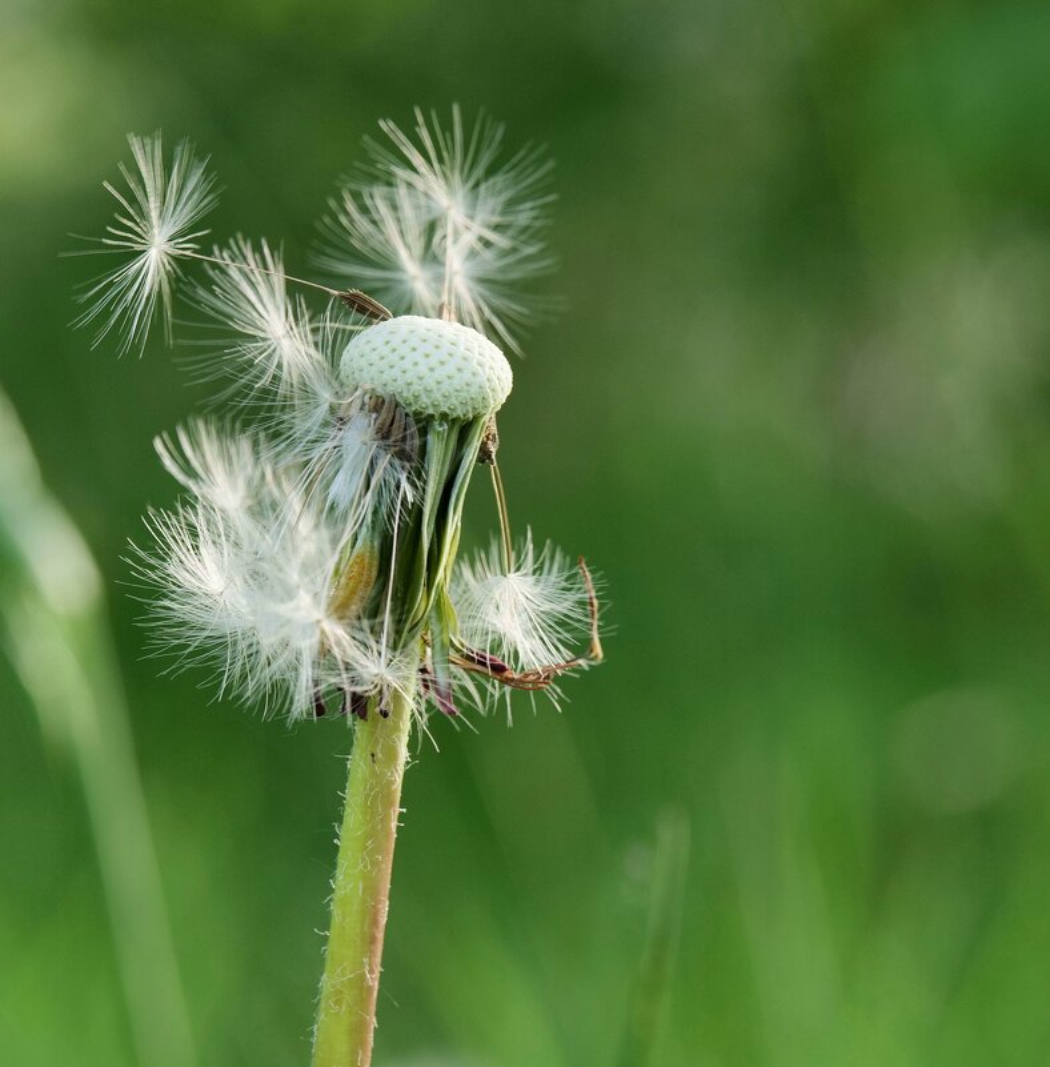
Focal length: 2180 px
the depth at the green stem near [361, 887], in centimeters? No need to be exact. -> 13 centimeters
